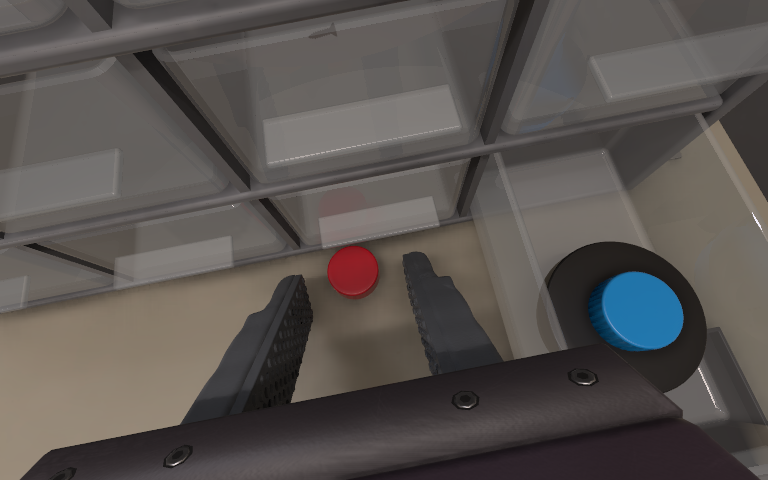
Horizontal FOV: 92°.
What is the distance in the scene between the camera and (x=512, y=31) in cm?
10.4

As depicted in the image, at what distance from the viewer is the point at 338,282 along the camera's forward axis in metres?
0.200

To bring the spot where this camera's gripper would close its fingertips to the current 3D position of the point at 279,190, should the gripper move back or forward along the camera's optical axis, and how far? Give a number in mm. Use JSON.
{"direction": "back", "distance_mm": 38}

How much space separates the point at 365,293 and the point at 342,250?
27 mm

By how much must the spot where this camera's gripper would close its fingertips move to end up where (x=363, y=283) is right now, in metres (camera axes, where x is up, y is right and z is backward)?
(0.000, 0.002, -0.015)

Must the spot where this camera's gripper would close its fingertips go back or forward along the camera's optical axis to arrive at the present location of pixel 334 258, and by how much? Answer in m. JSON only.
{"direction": "forward", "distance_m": 0.021}

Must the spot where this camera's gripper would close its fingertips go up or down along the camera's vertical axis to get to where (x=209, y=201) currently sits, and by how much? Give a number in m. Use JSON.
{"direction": "up", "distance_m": 0.038}

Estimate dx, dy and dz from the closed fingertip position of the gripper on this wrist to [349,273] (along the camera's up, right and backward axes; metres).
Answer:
(0.005, -0.005, -0.017)

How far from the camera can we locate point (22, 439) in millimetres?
194

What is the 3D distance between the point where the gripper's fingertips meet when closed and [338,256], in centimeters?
2.8

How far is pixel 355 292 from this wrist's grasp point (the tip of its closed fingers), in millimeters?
15

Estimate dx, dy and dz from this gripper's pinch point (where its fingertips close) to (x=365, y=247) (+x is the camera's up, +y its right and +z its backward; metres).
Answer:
(0.018, 0.002, -0.034)

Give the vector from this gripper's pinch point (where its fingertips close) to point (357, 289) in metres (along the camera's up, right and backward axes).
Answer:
(-0.003, -0.001, -0.014)

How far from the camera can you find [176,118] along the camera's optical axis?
103 millimetres

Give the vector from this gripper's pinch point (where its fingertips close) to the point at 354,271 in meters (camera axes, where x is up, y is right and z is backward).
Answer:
(0.006, -0.003, -0.018)

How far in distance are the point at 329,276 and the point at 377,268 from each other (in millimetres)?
26

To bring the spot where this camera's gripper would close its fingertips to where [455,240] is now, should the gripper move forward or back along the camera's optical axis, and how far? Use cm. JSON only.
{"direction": "forward", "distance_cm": 3.3}

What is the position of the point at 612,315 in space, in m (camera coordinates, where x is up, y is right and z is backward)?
(-0.030, 0.091, -0.149)

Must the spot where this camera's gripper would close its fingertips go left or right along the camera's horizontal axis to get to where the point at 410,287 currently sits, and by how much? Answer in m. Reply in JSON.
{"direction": "right", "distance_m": 0.024}

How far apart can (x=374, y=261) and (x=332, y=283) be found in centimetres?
2.5
